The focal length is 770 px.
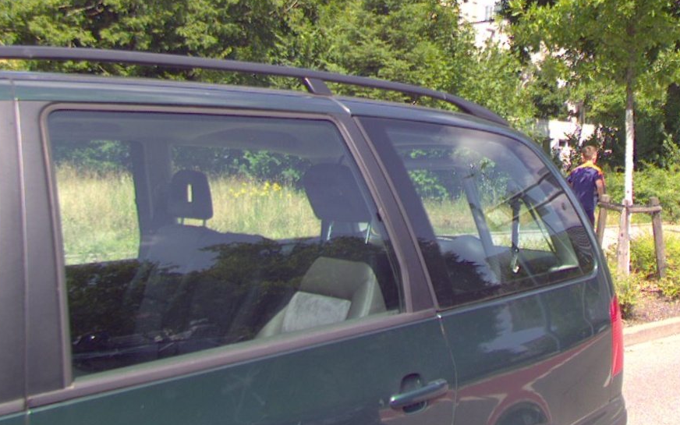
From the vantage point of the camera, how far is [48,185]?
1.66 metres

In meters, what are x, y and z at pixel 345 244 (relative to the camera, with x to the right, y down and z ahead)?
(0.03, 0.14, 3.66)

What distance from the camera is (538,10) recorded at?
332 inches

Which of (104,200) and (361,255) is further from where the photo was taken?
(361,255)

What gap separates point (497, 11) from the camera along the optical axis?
9.02m

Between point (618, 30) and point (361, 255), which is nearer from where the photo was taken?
point (361, 255)

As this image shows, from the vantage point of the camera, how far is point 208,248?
3391mm

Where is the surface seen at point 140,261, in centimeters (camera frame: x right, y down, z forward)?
(-82, 19, 322)

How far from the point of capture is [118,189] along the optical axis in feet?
5.34

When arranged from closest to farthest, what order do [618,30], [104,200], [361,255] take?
[104,200], [361,255], [618,30]

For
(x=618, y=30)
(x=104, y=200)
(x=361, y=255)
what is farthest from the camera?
(x=618, y=30)

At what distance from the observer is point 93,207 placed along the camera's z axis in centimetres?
166

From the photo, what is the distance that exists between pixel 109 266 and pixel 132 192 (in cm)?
162

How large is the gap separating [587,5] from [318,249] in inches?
253

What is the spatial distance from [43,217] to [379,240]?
6.96 feet

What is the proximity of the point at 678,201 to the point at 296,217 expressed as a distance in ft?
66.1

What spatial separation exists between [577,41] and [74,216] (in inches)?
322

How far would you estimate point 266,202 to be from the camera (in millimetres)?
1866

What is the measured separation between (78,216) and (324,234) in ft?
6.24

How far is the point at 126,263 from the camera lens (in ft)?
10.7

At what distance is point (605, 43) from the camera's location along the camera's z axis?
872 cm

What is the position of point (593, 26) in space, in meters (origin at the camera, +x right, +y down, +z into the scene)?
(2.86, -2.03, 8.57)
